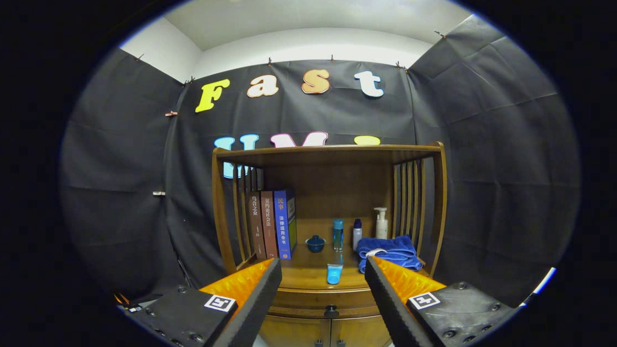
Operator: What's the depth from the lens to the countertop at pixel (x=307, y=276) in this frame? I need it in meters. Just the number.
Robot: 0.429
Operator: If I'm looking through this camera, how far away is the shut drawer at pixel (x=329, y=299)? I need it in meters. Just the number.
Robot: 0.344
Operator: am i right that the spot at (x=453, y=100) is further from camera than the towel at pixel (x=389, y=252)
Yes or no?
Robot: yes
